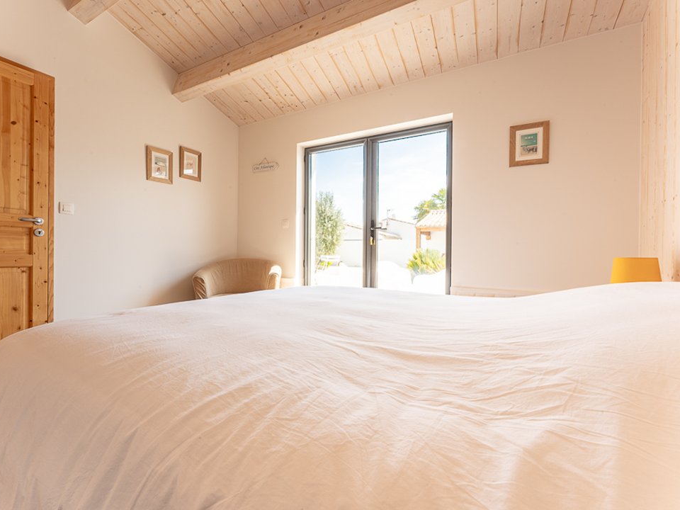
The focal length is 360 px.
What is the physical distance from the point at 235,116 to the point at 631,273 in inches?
161

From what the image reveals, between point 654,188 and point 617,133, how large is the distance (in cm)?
59

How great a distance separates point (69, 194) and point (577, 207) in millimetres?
4000

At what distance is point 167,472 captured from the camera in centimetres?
55

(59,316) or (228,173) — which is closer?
(59,316)

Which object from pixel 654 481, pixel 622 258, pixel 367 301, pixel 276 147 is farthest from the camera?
pixel 276 147

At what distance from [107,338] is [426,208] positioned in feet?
9.96

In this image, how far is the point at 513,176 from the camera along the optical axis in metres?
2.99

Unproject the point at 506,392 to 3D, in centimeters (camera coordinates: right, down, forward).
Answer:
(28, 23, 63)

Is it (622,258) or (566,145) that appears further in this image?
(566,145)

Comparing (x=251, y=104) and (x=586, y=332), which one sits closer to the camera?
(x=586, y=332)

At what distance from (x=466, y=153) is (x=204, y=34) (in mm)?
2567

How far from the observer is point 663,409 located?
0.52m

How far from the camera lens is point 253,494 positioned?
0.47 meters

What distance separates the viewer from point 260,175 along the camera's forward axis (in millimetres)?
4402

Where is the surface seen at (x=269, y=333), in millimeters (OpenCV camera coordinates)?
(-193, 214, 979)

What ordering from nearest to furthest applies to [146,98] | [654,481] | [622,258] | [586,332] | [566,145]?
[654,481] → [586,332] → [622,258] → [566,145] → [146,98]

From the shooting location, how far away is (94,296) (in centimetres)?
310

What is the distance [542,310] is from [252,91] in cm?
379

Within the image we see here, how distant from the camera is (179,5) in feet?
9.85

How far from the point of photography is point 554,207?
284 centimetres

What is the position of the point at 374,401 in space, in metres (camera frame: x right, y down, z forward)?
(0.06, 0.25, 0.61)

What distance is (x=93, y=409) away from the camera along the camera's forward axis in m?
0.71
